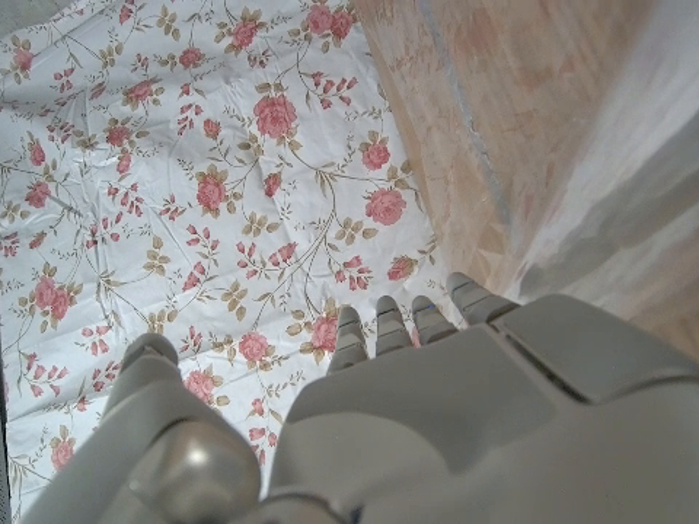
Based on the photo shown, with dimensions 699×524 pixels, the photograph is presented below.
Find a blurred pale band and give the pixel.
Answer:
[672, 160]

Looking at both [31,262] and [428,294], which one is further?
[31,262]

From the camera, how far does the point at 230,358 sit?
0.542m

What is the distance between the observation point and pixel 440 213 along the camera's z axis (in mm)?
414

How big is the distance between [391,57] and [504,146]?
30.3 centimetres

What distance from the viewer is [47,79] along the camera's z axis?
743mm

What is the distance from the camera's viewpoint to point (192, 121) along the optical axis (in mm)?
652

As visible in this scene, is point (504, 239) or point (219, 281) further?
point (219, 281)

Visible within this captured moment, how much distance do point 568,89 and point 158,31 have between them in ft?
2.843

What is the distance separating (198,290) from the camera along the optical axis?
0.594 m

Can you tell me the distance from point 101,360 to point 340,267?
1.604 ft

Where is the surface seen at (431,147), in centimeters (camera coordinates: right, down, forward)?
(9.3, -12.0, 37.7)

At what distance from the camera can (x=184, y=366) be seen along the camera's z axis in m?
0.552

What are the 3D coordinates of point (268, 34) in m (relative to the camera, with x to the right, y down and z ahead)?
(-0.166, -0.426, 0.667)

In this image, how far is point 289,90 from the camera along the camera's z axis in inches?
24.79

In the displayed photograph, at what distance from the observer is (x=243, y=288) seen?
0.578 m

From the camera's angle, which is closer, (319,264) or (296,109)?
(319,264)
